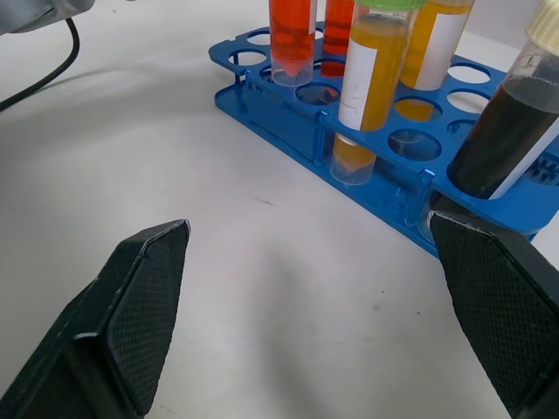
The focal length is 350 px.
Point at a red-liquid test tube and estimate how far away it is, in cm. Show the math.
Position in the image: (292, 36)
Edge pixels: (271, 43), (314, 43)
Span in the image = 314 - 271 = 43 px
True span ~ 2.6 cm
Distance from the camera = focal length * true span / span in the image = 350 * 2.6 / 43 = 21.2 cm
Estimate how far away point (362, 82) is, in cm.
17.6
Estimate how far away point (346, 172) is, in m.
0.217
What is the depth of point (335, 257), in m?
0.186
